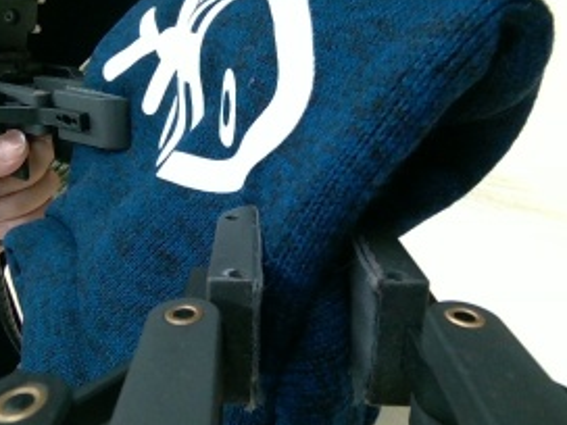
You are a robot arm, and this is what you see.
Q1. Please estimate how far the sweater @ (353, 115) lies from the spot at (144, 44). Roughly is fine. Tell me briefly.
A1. 0.15 metres

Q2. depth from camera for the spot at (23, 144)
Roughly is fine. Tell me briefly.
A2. About 0.21 metres from the camera.

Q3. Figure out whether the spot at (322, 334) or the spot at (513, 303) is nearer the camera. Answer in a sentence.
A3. The spot at (322, 334) is nearer the lens.

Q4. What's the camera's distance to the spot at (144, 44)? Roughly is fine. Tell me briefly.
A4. Somewhere near 0.20 metres.

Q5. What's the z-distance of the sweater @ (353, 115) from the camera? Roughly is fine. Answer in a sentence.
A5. It's 0.09 metres away.

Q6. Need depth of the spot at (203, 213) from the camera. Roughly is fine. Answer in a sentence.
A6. That's 0.14 metres.

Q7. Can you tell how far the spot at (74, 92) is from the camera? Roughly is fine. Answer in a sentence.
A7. That's 0.20 metres.

